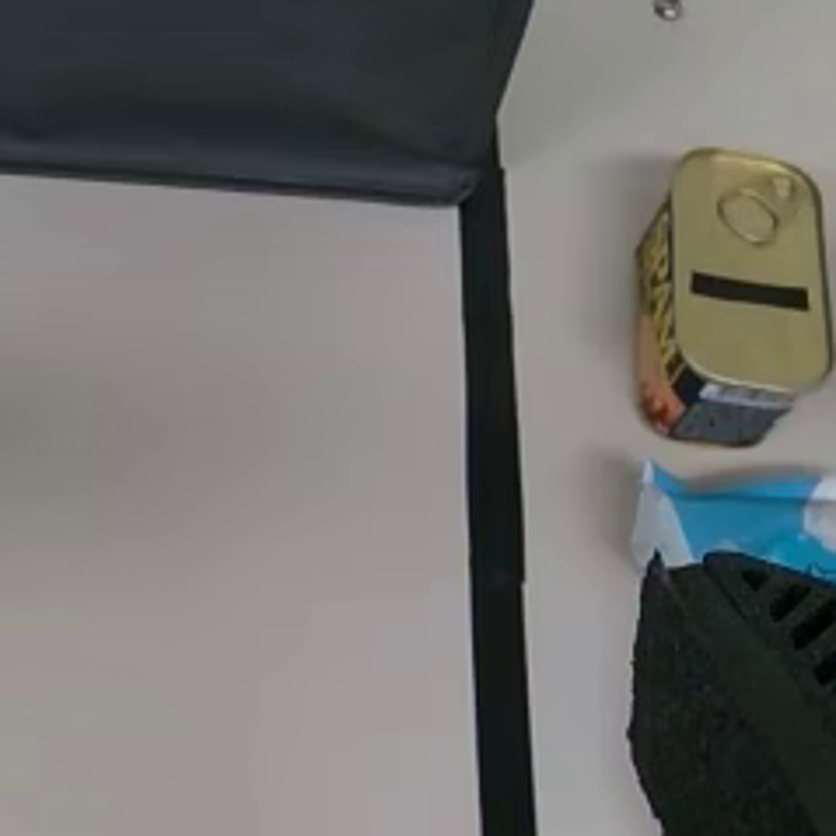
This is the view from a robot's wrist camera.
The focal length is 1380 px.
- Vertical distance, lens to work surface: 43 centimetres
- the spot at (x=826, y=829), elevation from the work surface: 35 centimetres
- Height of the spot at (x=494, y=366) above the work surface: 0 centimetres
